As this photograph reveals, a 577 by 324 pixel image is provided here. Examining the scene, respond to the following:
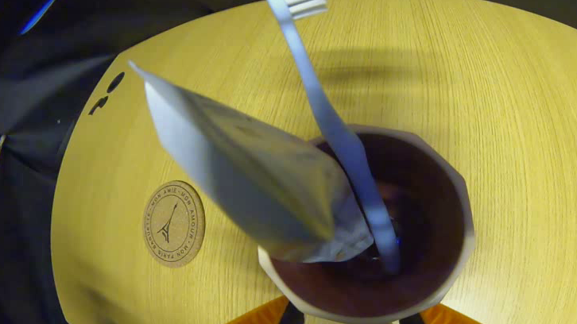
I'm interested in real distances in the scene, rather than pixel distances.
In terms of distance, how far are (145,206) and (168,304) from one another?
11.8cm

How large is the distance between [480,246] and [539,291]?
0.07m

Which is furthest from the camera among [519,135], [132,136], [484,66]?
[132,136]

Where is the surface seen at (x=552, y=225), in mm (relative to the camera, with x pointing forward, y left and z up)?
(109, -198, -50)

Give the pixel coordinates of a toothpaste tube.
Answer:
(237,163)

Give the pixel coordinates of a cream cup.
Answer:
[455, 179]

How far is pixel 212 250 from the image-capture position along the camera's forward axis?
0.20 metres

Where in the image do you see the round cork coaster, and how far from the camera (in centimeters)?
[173,223], 22.4 centimeters

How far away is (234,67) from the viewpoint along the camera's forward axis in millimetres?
275

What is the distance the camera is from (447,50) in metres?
0.20

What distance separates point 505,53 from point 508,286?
258 mm

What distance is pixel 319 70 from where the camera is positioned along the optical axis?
231 millimetres

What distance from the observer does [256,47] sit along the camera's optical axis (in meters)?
0.28

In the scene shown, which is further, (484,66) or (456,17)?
(456,17)

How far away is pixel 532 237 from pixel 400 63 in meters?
0.21

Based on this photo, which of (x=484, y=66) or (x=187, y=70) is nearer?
(x=484, y=66)

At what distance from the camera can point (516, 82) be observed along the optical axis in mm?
159

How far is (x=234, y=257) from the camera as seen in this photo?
0.628 ft

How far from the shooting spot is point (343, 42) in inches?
9.34

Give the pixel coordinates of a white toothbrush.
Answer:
[315, 84]

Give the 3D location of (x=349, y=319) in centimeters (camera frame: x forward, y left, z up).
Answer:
(6.4, -1.6, -5.6)
